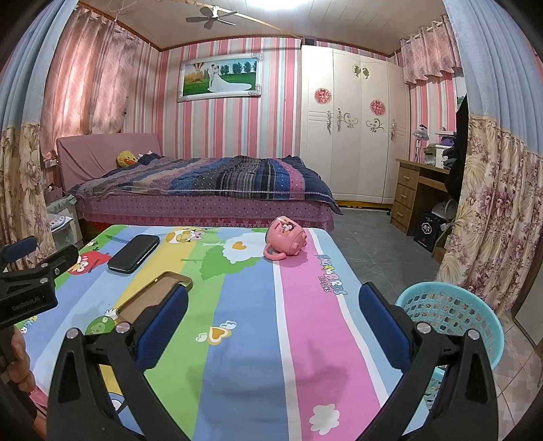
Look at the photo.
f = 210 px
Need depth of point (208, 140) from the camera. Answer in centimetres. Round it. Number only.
295
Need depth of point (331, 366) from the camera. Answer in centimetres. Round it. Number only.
21
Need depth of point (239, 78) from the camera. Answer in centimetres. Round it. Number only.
259
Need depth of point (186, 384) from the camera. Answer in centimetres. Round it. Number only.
17
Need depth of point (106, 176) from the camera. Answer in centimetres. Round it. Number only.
154
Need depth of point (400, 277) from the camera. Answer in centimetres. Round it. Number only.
117
